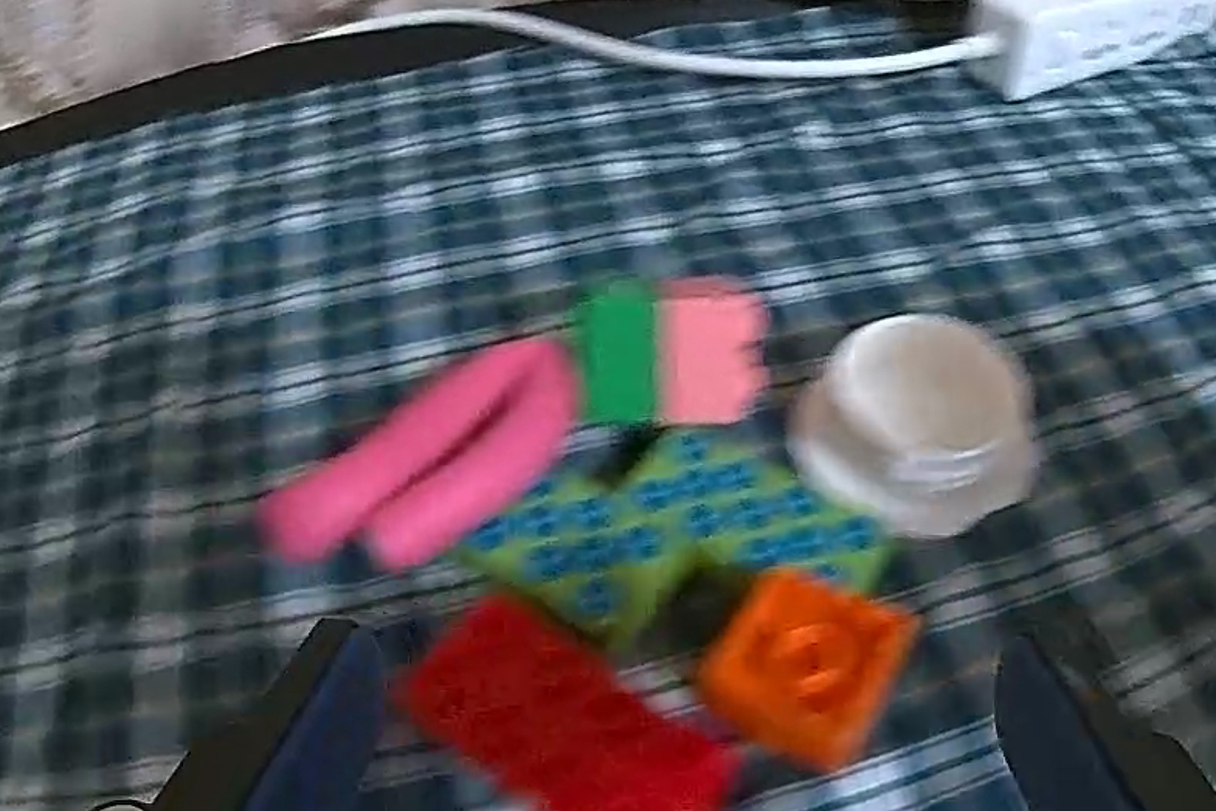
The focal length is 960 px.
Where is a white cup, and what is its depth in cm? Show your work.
Location: (915, 425)
Edges: (788, 426), (1033, 426)
Size in the image = 1033 - 788 = 245 px
True size ≈ 6.4 cm
Depth = focal length × true size / size in the image = 960 × 6.4 / 245 = 25.1 cm
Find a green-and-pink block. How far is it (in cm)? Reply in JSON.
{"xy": [667, 355], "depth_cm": 23.1}
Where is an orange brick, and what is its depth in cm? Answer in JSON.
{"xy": [807, 666], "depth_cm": 18.5}
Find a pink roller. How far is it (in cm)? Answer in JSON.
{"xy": [419, 479], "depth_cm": 20.9}
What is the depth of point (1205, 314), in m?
0.29
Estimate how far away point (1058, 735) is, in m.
0.09
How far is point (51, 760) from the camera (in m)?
0.17
